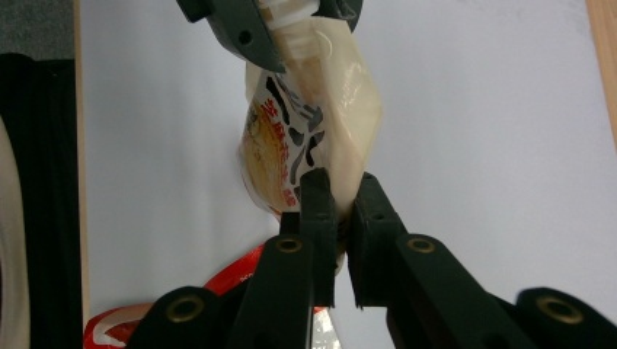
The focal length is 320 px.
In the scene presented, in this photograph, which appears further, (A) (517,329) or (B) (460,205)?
(B) (460,205)

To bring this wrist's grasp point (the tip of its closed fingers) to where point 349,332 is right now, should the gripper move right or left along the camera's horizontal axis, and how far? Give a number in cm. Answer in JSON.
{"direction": "right", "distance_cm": 2.4}

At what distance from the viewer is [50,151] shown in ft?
0.944

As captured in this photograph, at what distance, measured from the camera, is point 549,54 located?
0.332 m

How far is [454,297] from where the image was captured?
5.1cm

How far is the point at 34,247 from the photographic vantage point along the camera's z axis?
26.3cm

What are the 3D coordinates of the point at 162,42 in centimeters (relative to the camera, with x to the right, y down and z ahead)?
(-11.4, -10.2, 24.5)

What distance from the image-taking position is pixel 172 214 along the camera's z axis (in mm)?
230

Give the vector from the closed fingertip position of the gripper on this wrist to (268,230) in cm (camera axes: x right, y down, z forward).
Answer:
(-3.9, 3.7, 13.2)

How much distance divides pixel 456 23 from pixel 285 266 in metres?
0.336

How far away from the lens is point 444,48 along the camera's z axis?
30.4cm

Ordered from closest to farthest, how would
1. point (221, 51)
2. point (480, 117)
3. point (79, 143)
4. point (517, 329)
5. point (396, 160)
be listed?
point (517, 329) → point (79, 143) → point (221, 51) → point (396, 160) → point (480, 117)

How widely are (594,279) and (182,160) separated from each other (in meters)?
0.395

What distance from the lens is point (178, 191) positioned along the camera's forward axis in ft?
0.765

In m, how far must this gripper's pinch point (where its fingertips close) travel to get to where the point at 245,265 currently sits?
0.141

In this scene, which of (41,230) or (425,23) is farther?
(425,23)

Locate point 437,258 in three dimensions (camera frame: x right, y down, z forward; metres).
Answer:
(0.025, 0.017, 0.062)

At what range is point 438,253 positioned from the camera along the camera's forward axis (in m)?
0.063

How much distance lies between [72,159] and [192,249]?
16.1cm

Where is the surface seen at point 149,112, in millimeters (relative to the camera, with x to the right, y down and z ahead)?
(-119, -46, 236)

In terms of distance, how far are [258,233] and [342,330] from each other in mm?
101

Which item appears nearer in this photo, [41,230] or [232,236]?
[232,236]

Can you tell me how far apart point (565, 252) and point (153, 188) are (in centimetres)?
37.4

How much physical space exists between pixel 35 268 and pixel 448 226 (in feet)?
1.156

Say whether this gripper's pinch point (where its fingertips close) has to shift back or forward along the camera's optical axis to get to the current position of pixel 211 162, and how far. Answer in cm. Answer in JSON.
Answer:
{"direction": "forward", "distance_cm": 12.9}

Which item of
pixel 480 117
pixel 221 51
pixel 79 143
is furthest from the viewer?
pixel 480 117

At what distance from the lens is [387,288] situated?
0.245 feet
